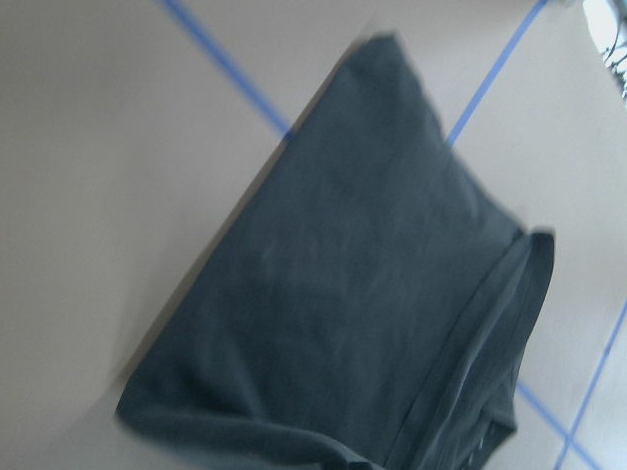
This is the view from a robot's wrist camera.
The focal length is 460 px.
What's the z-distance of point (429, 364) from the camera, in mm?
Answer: 443
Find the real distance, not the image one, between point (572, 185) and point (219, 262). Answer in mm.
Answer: 450
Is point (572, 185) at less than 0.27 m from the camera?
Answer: No.
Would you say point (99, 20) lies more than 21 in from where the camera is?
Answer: No.
